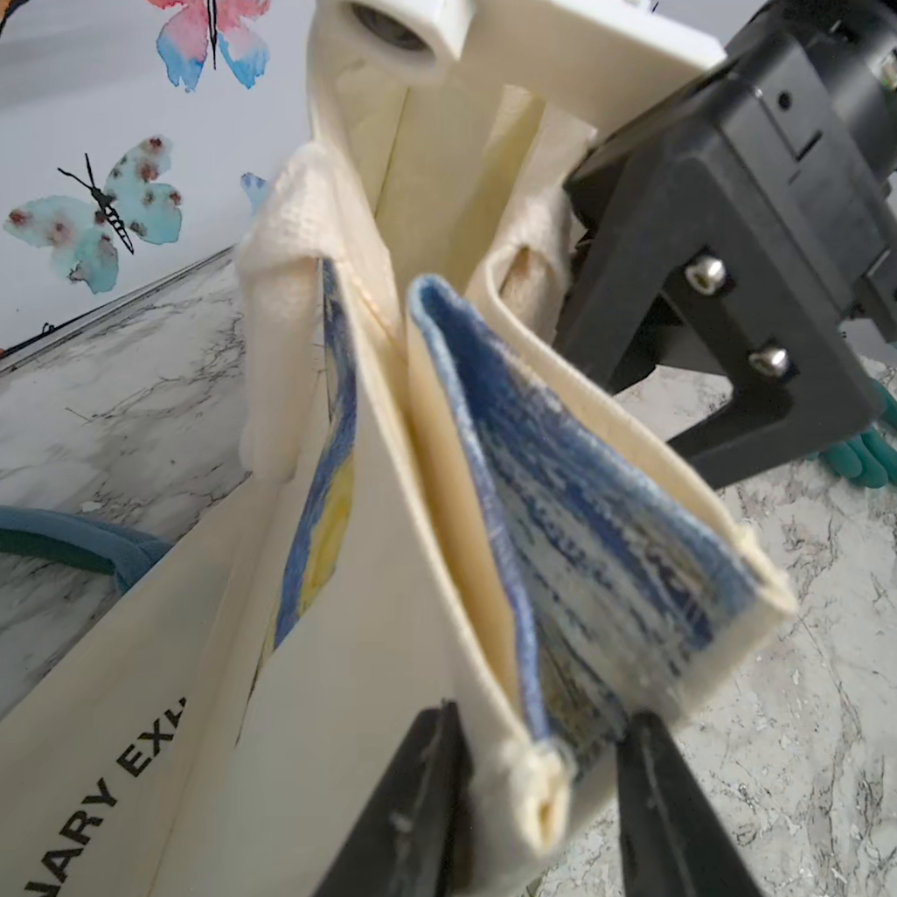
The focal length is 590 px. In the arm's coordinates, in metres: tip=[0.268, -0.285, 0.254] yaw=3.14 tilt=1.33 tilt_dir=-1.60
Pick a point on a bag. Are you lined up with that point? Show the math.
Bag: at (503, 502)
Spot straight below the gripper: below the picture
Gap right in the picture: about -0.008 m
Gap up in the picture: about 0.021 m
Picture right, in the arm's axes = (cos(yaw), sin(yaw)) = (cos(3.14), sin(3.14)) = (-1.000, 0.002)
Picture up, in the arm's axes = (-sin(yaw), cos(yaw)) = (-0.002, -1.000)
Move = gap right * picture right + gap up * picture up = -0.008 * (-1.000, 0.002) + 0.021 * (-0.002, -1.000) = (0.008, -0.021) m
Target = tip + move = (0.268, -0.285) + (0.008, -0.021) = (0.276, -0.306) m
Length of the move = sqrt(0.008^2 + (-0.021)^2) = 0.022 m
Lined up (within 0.02 m)? 0.022 >= 0.02, so no
